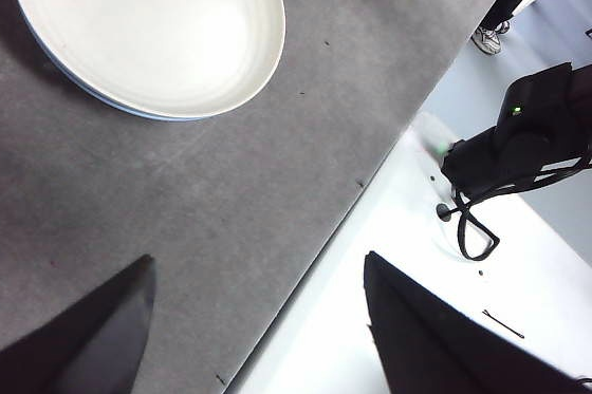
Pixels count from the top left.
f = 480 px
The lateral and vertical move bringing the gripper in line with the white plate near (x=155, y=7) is 9.4 centimeters to the left and 4.2 centimeters up.
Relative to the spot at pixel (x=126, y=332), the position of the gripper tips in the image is higher.
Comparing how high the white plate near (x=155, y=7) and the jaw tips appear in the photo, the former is higher.
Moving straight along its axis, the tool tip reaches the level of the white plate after 33.6 centimeters.
